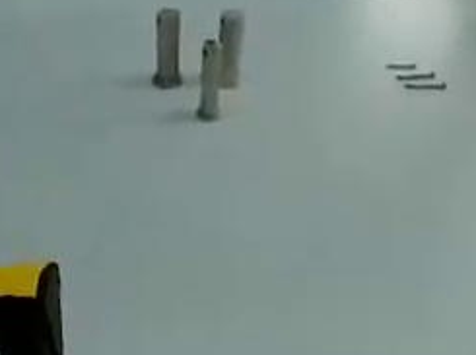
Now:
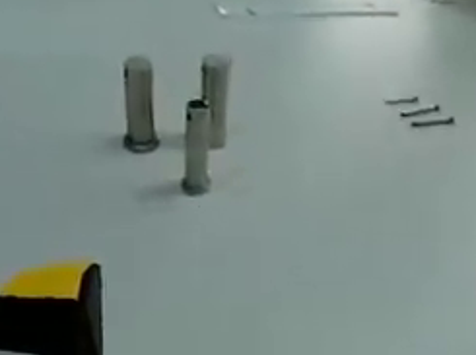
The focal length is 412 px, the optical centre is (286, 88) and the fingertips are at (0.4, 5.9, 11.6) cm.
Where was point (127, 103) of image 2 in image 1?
[158, 48]
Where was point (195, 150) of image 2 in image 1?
[209, 84]
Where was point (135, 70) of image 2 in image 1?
[166, 19]
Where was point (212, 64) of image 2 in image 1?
[230, 18]
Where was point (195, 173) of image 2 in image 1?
[208, 104]
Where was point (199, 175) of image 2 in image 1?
[212, 106]
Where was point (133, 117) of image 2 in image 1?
[162, 59]
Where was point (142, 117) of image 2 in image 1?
[170, 59]
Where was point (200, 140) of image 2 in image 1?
[214, 75]
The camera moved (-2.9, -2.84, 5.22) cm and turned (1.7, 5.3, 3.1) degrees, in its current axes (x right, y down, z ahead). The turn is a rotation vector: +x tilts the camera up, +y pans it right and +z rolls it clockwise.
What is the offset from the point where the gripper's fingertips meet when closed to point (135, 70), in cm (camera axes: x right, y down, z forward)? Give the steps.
Match in image 1: (166, 19)
Lens distortion: too large to triangulate
Estimated depth ≈ 24.8 cm
Right of the camera ≈ -9.6 cm
Down from the camera ≈ -1.1 cm
From the fingertips = (right, down, depth) - fingertips = (-9.6, -1.1, 24.8) - (0.4, 5.9, 11.6) = (-10.0, -7.0, 13.2) cm
Is that point where the fingertips would close? no
